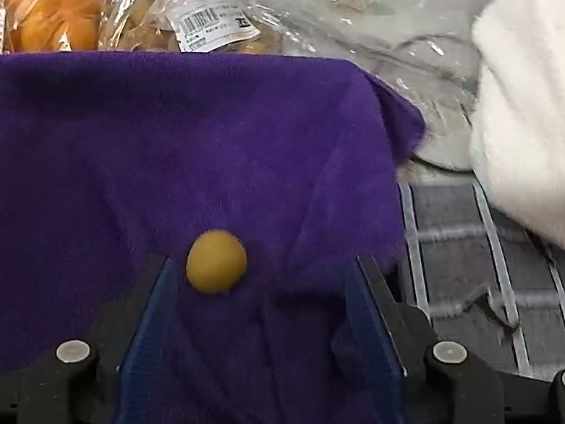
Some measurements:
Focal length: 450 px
[request] Need to know the nearer one: the purple towel at (56, 168) or the white cloth at (563, 149).
A) the white cloth B) the purple towel
[reply] A
[request] Estimate how far the purple towel at (56, 168) lies from the white cloth at (563, 149) in the physical scene.
A) 5 inches B) 10 inches
[reply] B
[request] I'm about to grab the small round yellow-brown fruit at (217, 260). How wide is it? Round it.
[reply] 1 inch.
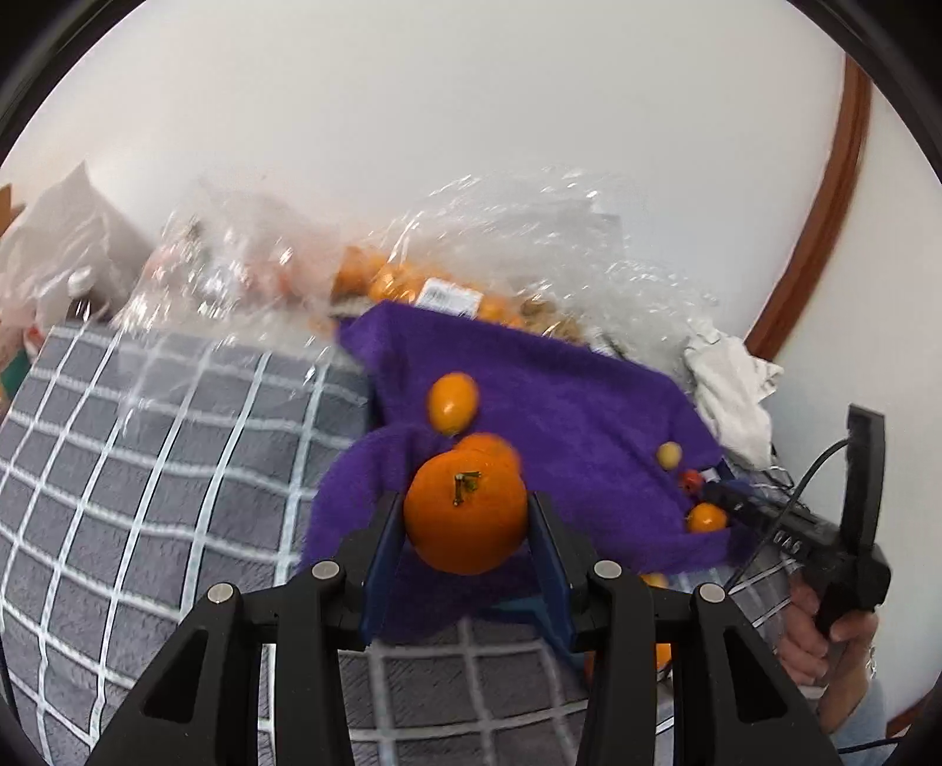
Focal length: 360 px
[request] Need to know the nearer one: the large orange at (465, 501) or the purple towel at (587, 421).
A) the purple towel B) the large orange
[reply] B
[request] Estimate how far the purple towel at (587, 421) lies from the checked grey cover at (256, 453) in the physical scene.
A) 10 inches B) 95 inches C) 45 inches D) 21 inches
[reply] A
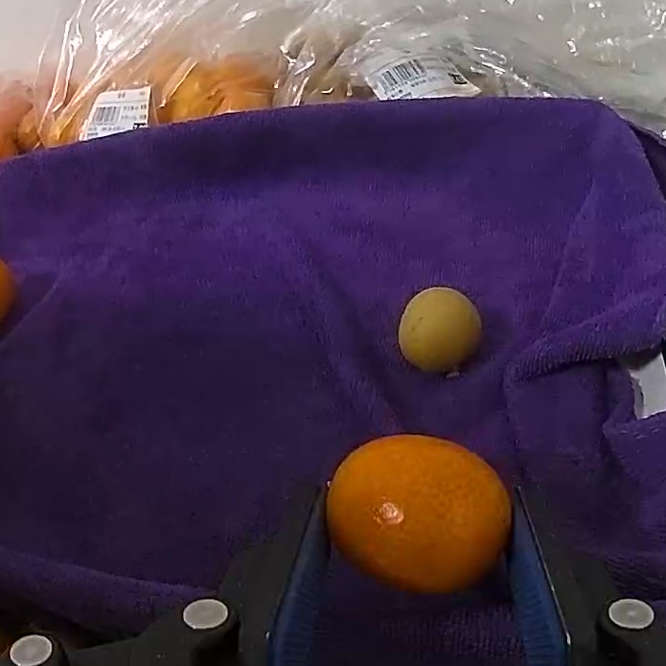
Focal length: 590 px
[request] Need to know the nearer one: the purple towel at (195, 352) or the small orange at (418, 512).
A) the small orange B) the purple towel
[reply] A
[request] Estimate how far the small yellow-green fruit at (440, 326) lies from the purple towel at (195, 352) in the physical scene.
A) 7 inches B) 3 inches
[reply] B
